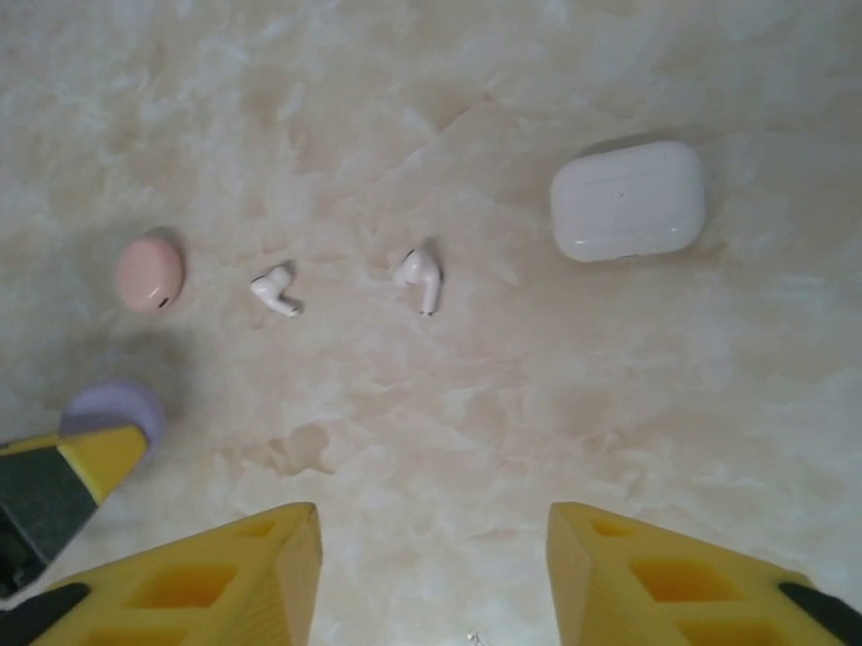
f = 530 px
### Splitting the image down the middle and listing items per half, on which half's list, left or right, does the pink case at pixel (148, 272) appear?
left

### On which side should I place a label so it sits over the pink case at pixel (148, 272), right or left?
left

